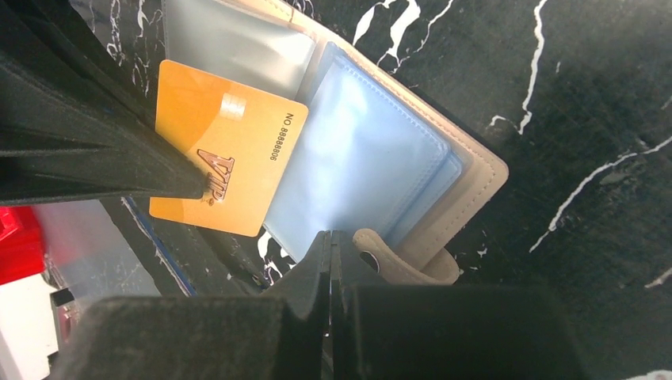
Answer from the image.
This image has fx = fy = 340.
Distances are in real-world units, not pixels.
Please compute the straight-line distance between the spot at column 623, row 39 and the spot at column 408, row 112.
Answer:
That's roughly 59mm.
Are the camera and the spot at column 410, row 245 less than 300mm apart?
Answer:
yes
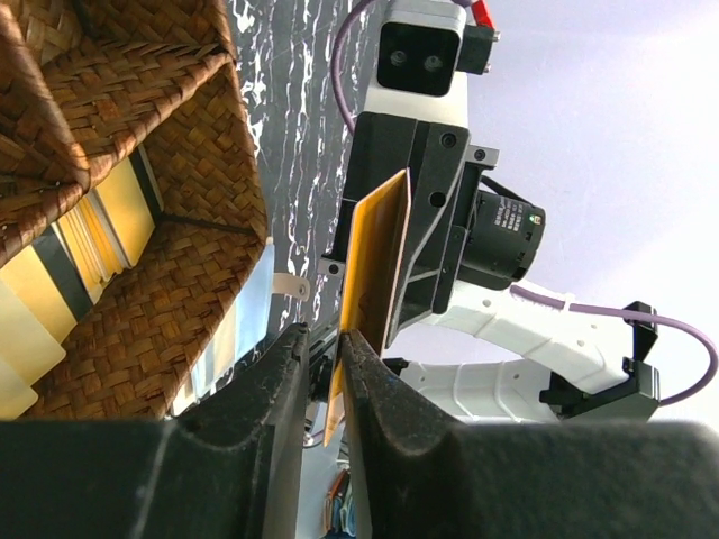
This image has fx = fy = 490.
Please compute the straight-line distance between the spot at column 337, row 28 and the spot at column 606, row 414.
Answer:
That's roughly 471mm.
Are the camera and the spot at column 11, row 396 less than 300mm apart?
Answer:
yes
